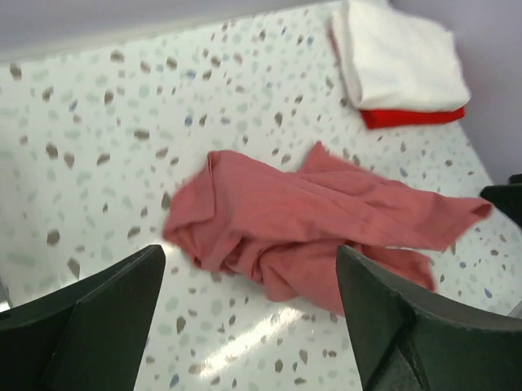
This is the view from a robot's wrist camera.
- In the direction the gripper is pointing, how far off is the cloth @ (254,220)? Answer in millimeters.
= 154
